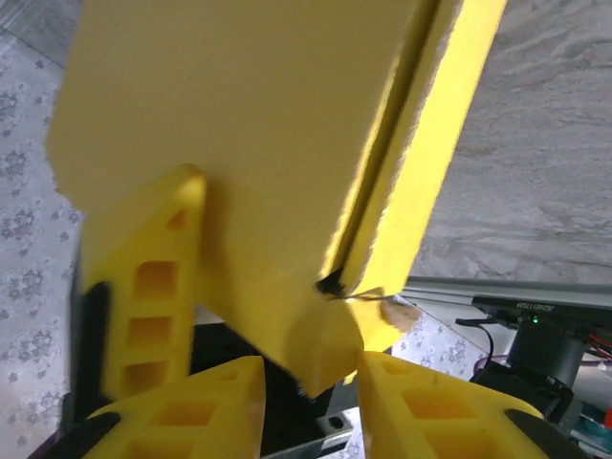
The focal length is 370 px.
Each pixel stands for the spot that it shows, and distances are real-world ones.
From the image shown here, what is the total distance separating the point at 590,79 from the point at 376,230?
5.72 inches

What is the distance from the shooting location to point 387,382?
0.243 feet

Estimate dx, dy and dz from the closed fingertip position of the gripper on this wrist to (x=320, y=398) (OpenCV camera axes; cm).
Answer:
(0.4, 2.4, 3.7)

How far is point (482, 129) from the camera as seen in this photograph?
0.216 meters

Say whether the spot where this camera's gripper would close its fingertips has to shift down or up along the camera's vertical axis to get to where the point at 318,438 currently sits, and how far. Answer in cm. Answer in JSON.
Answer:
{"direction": "down", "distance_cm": 3.5}

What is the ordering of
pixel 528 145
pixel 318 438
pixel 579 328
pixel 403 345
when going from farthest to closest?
pixel 403 345 → pixel 579 328 → pixel 528 145 → pixel 318 438

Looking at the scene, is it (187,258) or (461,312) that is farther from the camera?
(461,312)

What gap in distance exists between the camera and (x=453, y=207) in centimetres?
31.3

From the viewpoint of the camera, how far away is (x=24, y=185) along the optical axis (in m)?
0.536

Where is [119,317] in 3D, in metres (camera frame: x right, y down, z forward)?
(-0.044, 0.021, 0.087)

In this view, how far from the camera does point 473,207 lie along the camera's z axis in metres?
0.296

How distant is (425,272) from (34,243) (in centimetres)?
55.6

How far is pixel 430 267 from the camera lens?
1.567ft

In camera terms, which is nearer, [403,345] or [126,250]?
[126,250]

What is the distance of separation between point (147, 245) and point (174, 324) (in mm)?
22

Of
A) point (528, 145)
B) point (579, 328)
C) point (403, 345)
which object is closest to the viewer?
point (528, 145)

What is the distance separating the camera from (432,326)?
0.727 metres

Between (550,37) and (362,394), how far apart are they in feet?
0.521

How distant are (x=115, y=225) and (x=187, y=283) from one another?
2.3cm

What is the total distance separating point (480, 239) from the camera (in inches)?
13.35

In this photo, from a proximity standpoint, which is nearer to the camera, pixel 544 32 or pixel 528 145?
pixel 544 32

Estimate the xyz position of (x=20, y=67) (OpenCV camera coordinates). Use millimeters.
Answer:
(-425, -241, 548)

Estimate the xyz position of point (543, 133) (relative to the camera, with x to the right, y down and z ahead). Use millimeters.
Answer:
(125, -51, 195)

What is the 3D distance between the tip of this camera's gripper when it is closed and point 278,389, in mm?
52

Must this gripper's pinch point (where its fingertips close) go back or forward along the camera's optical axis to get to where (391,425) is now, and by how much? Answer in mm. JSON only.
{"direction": "back", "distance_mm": 33}

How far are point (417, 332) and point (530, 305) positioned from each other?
32.9cm

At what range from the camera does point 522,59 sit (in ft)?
0.542
